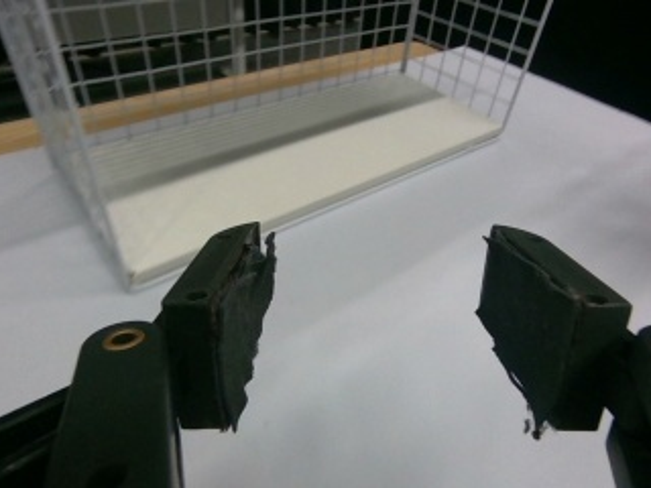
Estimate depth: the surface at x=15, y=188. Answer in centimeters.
34.3cm or so.
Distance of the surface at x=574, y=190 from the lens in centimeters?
Somewhere near 40.9cm.
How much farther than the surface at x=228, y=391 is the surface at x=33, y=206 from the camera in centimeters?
Around 25.0cm, I think.
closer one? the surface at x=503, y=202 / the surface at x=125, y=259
I'd say the surface at x=125, y=259.
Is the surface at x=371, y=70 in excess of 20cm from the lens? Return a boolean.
True
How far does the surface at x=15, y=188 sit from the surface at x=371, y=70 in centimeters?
Estimated: 40.0cm.
